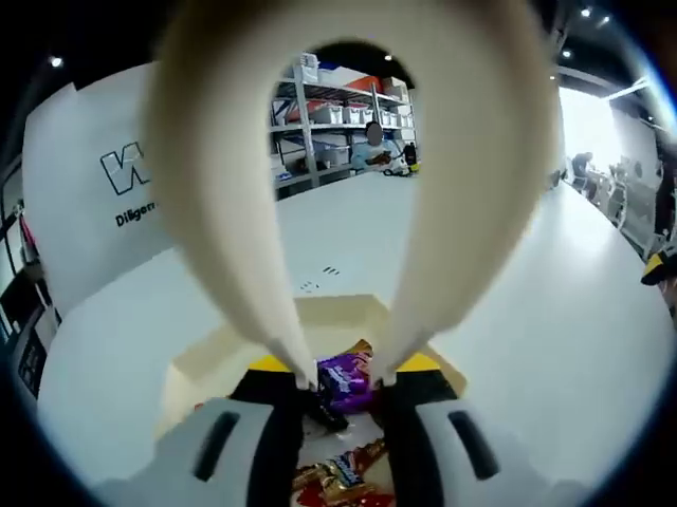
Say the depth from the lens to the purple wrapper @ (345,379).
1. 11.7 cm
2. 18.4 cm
1. 11.7 cm

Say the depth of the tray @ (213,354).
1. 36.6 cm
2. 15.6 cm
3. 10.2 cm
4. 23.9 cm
2. 15.6 cm

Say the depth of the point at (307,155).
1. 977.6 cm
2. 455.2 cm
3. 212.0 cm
3. 212.0 cm

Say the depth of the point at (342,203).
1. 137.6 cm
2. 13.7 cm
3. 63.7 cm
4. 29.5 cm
3. 63.7 cm

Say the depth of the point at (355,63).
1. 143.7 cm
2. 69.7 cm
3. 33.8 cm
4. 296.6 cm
4. 296.6 cm

